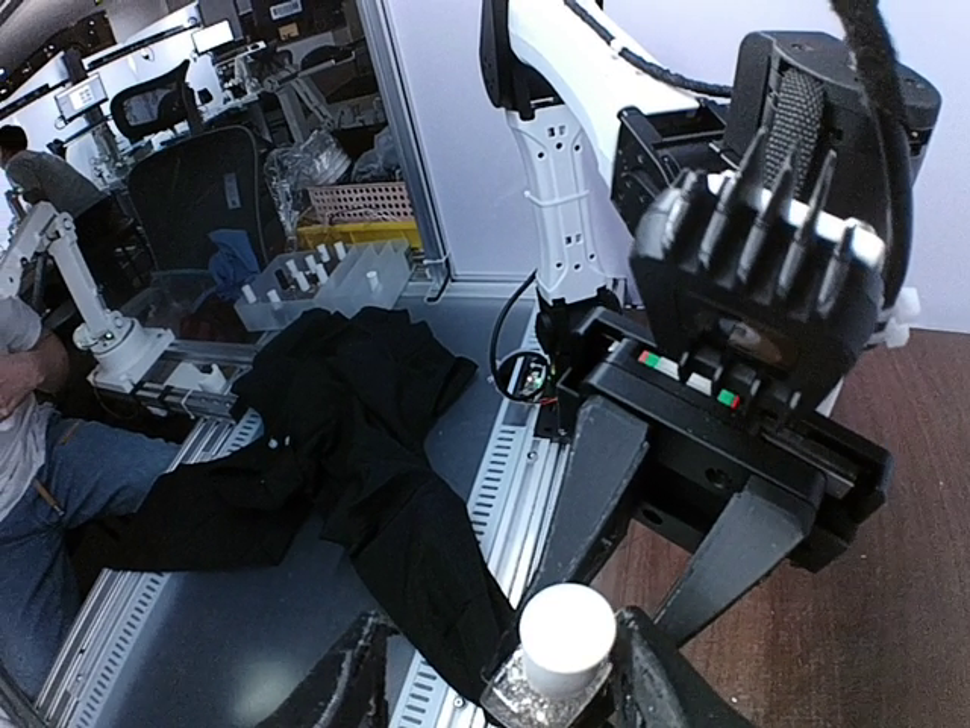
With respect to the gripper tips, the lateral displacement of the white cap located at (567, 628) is 0.4 inches to the right.
